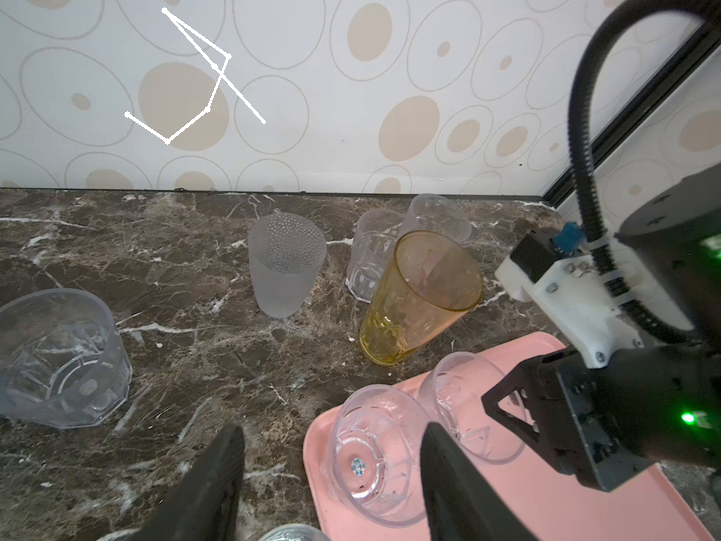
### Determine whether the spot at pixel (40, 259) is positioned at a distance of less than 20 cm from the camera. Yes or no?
No

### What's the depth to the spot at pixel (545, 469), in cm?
Approx. 34.4 cm

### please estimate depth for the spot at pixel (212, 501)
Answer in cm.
Approx. 6.8 cm

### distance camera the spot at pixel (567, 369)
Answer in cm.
Approx. 19.3 cm

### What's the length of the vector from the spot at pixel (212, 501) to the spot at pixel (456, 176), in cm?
Approx. 64.1 cm

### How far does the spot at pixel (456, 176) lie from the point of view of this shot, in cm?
Approx. 62.6 cm

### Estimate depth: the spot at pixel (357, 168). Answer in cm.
Approx. 53.2 cm

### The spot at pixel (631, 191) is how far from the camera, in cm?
Approx. 64.5 cm

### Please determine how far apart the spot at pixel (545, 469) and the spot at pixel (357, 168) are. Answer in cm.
Approx. 45.8 cm

